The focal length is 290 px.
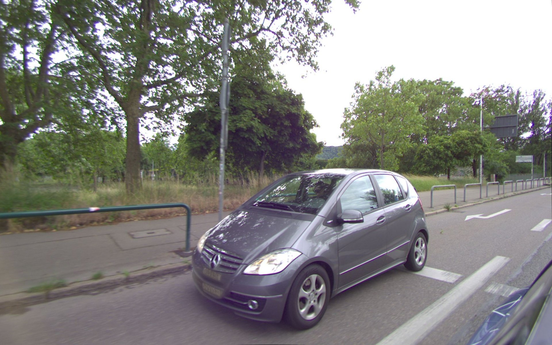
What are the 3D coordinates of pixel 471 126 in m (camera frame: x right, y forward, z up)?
(20.73, 29.66, 4.32)

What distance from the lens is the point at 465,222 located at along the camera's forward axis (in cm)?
872

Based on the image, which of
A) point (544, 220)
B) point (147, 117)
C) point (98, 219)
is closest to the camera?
point (98, 219)

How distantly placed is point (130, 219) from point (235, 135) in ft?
14.0

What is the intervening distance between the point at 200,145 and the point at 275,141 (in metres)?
3.16

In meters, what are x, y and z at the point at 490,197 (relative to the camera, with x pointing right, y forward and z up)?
(12.37, 16.18, -1.56)

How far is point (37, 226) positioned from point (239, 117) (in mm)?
5927

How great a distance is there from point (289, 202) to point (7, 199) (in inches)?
278

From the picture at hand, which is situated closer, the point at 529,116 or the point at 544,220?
the point at 544,220

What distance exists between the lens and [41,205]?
703 centimetres

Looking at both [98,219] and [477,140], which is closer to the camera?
[98,219]

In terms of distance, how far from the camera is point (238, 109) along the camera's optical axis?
995cm

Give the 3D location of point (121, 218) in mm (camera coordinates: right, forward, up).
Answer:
(-3897, 7389, -1223)

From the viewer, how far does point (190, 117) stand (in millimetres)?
10898

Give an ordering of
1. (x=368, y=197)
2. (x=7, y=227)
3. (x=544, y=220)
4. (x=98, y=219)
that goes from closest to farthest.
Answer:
(x=368, y=197)
(x=7, y=227)
(x=98, y=219)
(x=544, y=220)

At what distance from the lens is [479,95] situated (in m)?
36.9

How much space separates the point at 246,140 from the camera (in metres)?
11.0

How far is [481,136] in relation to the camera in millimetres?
25617

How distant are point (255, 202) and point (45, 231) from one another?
509 centimetres

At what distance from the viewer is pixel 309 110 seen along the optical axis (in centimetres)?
1119

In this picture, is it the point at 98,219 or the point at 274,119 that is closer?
the point at 98,219

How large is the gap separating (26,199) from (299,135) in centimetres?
897

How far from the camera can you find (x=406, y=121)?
825 inches
